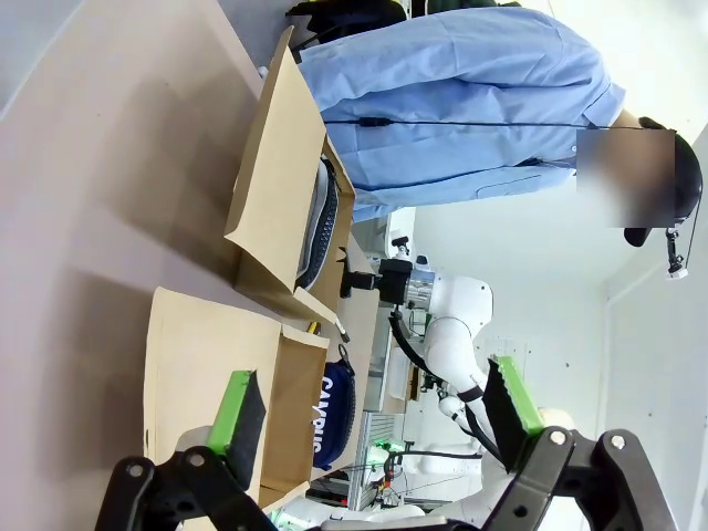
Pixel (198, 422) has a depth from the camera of 310 mm.
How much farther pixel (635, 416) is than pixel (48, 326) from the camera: 1911 mm.
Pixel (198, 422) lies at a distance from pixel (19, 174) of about 247 mm.
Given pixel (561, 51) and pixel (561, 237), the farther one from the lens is pixel (561, 237).
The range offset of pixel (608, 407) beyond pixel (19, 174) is 2368 mm.
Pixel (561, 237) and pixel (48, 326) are 3323 mm apart.
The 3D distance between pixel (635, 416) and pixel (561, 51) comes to 2629 mm.
